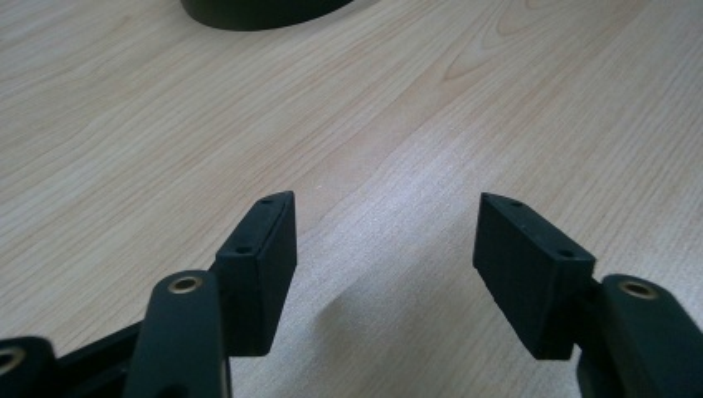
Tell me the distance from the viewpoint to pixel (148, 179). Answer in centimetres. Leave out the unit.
16.2
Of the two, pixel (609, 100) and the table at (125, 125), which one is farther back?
table at (125, 125)
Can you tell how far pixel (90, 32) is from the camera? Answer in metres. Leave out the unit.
0.249
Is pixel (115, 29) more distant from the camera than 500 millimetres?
no
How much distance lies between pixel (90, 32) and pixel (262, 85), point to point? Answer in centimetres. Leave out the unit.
15.7
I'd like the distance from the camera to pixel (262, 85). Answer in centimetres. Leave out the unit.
19.1
